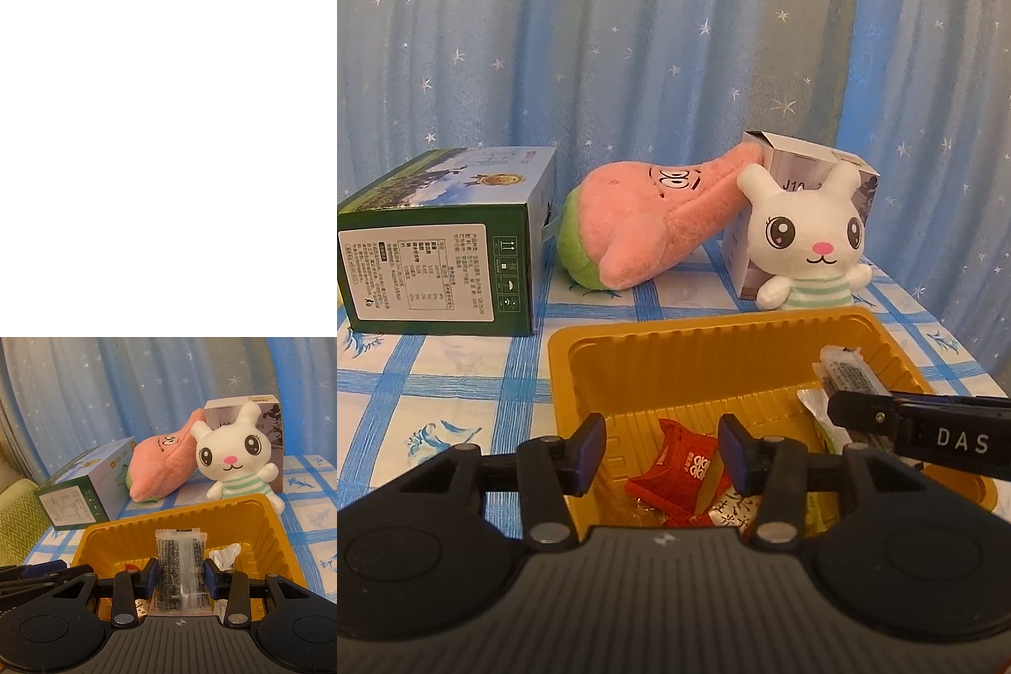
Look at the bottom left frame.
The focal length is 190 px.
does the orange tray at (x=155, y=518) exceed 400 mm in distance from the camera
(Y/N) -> N
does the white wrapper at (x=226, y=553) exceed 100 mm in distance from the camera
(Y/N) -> Y
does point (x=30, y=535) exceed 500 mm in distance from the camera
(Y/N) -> Y
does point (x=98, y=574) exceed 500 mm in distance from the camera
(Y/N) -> N
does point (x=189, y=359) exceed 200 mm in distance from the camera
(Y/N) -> Y
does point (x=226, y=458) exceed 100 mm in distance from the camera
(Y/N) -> Y
